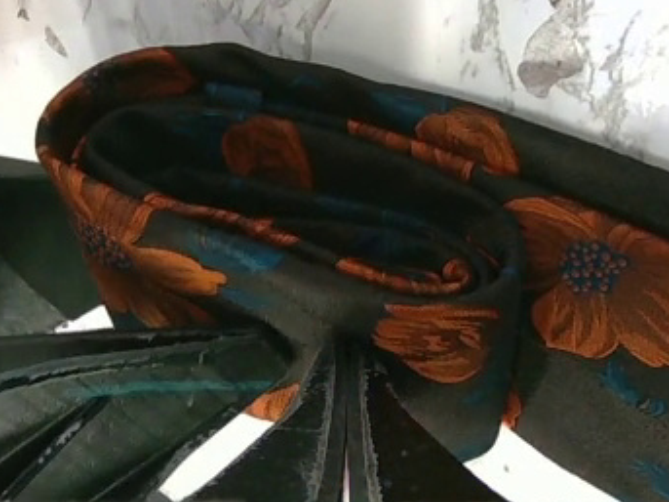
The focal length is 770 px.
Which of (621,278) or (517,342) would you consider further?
(517,342)

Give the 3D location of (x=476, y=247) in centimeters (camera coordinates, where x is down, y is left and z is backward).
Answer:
(-0.1, -2.6, -13.8)

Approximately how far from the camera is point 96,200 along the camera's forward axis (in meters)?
0.14

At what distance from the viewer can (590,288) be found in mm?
129

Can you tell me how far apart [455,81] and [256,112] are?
41 mm

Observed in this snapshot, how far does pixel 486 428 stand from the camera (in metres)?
0.15

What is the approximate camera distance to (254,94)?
0.528 feet

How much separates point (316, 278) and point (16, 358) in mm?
53

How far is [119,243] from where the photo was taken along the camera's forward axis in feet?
0.46

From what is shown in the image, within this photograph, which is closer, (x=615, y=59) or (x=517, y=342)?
(x=615, y=59)

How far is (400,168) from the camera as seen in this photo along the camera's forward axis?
0.470ft

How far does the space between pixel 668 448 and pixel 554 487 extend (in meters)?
0.04

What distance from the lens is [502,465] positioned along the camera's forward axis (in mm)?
181

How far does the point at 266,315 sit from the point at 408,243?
0.095 ft

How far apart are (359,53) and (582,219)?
0.186 feet

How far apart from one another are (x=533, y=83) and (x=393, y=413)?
62 millimetres

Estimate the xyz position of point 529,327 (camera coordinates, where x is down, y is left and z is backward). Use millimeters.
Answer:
(14, -37, -142)

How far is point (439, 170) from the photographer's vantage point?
142mm

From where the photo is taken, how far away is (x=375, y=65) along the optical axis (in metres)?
0.15

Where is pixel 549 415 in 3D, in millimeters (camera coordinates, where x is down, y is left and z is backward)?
(33, -43, -151)

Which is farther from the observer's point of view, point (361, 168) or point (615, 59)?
point (361, 168)
